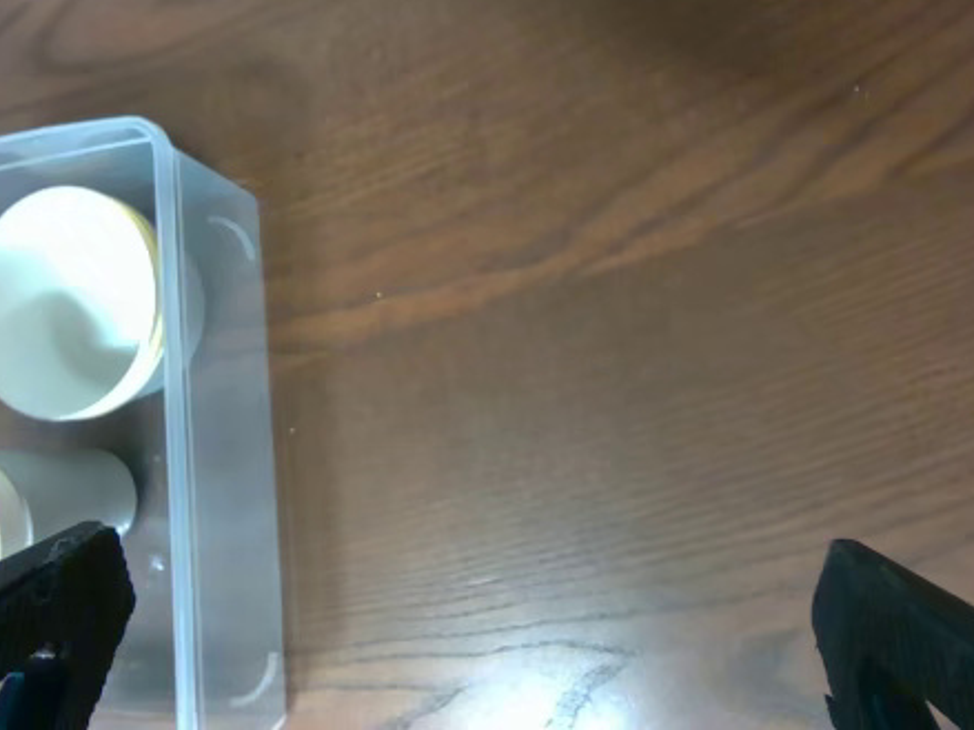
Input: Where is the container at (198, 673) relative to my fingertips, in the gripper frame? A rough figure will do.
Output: Left: 11 centimetres / down: 18 centimetres / forward: 14 centimetres.
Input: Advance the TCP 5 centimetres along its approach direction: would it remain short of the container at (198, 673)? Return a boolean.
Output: True
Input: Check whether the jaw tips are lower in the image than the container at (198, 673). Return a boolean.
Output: False.
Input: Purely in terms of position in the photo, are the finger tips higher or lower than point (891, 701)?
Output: Higher.
